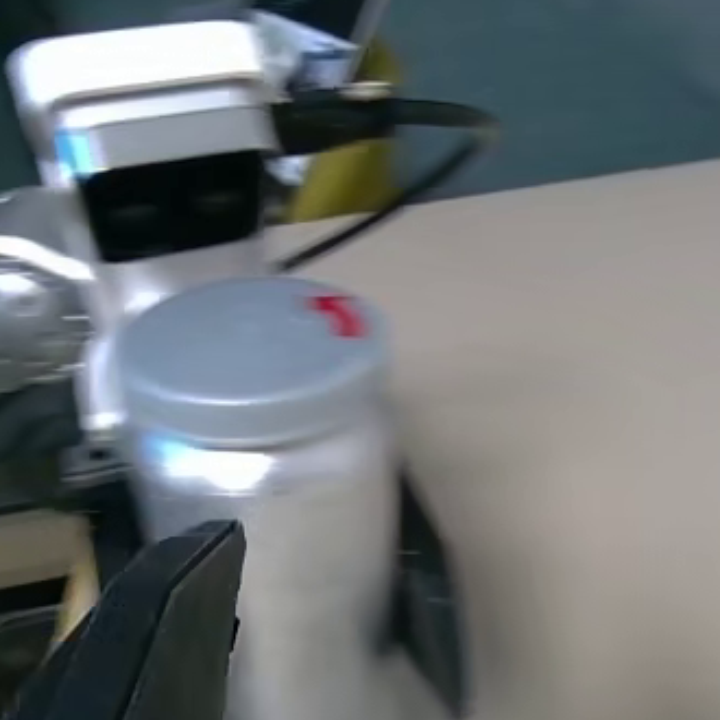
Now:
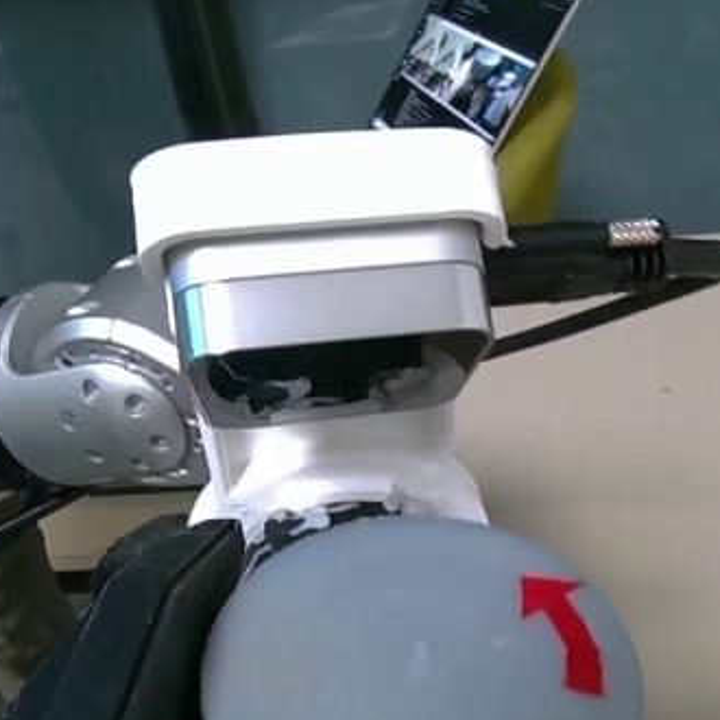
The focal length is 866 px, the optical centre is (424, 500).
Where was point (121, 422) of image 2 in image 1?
[18, 322]
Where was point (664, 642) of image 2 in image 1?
[499, 499]
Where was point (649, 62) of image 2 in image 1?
[455, 46]
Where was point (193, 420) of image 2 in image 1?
[73, 313]
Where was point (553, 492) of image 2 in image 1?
[399, 404]
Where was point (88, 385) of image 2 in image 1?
out of view
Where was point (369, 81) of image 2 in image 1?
hidden
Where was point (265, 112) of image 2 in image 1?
hidden
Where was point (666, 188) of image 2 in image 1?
[488, 161]
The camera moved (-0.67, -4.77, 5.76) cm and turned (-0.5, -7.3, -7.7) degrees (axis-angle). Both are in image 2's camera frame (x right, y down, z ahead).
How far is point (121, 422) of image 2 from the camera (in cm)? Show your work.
Same point in image 1: (18, 322)
Lens distortion: small
With the camera's turn undone = (18, 322) rotated by (0.5, 7.3, 7.7) degrees = (171, 279)
Shift in y = 279 - 422 = -143 px
Pixels from centre = 279 - 500 = -221 px
Depth = (focal length * move down - pixels from centre * move ahead) / shift = (866 * (-4.77) - (-221) * 5.76) / (-143) = (-4130.82 - (-1272.96)) / (-143) = -2857.86 / (-143) = 20.0 cm
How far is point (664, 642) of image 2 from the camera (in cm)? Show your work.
Same point in image 1: (499, 499)
Lens distortion: small
With the camera's turn undone = (499, 499) rotated by (0.5, 7.3, 7.7) degrees = (612, 509)
Shift in y = 509 - 642 = -133 px
Pixels from centre = 509 - 500 = 9 px
Depth = (focal length * move down - pixels from centre * move ahead) / shift = (866 * (-4.77) - 9 * 5.76) / (-133) = (-4130.82 - 51.84) / (-133) = -4182.66 / (-133) = 31.4 cm
